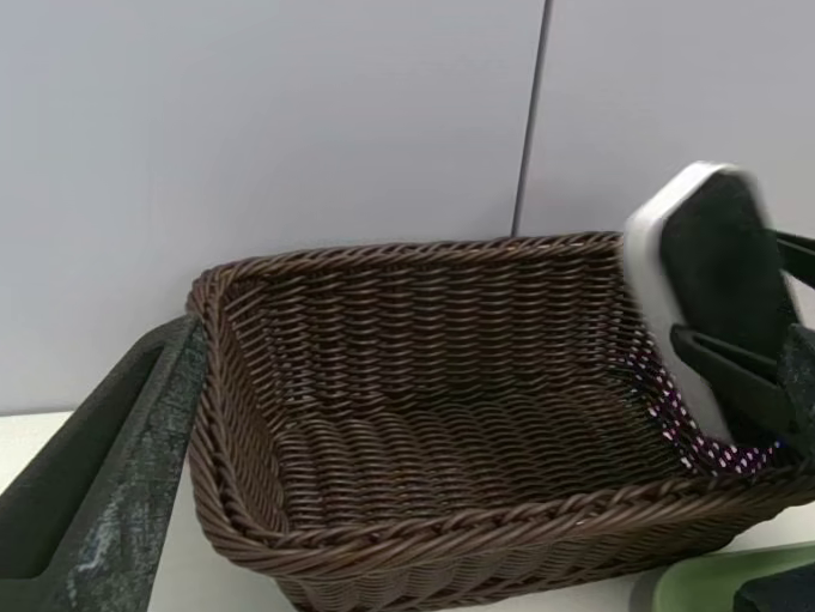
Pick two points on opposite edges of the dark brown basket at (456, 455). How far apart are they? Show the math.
Actual size ≈ 18.8 cm
Opposite edges: (471, 243), (522, 592)
Size in pixels = √((522 - 471)² + (592 - 243)²) = 353 px
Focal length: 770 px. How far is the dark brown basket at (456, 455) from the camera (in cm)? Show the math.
Distance = focal length · actual size / size in pixels = 770 · 18.8 / 353 = 41.0 cm
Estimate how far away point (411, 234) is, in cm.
43.3
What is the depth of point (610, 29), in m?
0.383
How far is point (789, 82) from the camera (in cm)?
42.0
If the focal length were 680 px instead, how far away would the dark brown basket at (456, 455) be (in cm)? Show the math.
Distance = focal length · actual size / size in pixels = 680 · 18.8 / 353 = 36.2 cm
